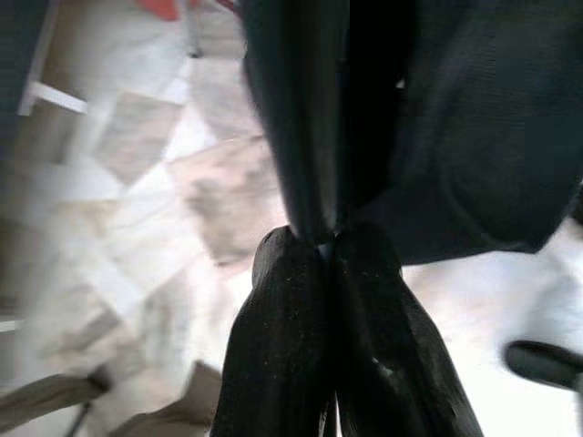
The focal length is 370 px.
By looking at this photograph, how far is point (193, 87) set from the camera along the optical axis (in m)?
0.940

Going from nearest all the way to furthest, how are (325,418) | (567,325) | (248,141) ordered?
1. (325,418)
2. (567,325)
3. (248,141)

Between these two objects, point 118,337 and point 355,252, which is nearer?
point 355,252

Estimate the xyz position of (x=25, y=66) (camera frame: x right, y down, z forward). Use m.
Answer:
(-0.654, -0.372, 0.880)

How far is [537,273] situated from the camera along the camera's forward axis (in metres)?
0.650

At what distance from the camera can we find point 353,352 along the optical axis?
2.37 inches

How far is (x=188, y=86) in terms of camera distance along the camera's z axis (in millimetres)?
945

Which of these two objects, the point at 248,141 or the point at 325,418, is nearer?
the point at 325,418

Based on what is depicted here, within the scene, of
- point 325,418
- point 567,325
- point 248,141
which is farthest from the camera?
point 248,141

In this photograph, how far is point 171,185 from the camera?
94.1 centimetres

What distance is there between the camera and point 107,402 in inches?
37.20

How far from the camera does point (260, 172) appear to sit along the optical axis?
2.862ft

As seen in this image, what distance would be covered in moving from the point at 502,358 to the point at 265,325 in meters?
0.744

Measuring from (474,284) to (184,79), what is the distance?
2.740 feet

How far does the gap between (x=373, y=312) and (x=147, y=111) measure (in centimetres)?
105.3

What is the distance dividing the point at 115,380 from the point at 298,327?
3.537 feet

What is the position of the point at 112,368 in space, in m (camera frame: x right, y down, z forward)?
(-0.478, 0.388, 0.950)

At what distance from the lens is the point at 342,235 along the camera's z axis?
0.081m

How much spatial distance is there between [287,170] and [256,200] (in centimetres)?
81.2

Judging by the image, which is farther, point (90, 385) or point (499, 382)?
point (90, 385)

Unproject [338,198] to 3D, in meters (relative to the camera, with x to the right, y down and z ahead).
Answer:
(0.008, -0.004, 0.073)

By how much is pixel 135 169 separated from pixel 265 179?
0.378 m

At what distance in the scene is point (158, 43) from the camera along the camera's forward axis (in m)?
0.985
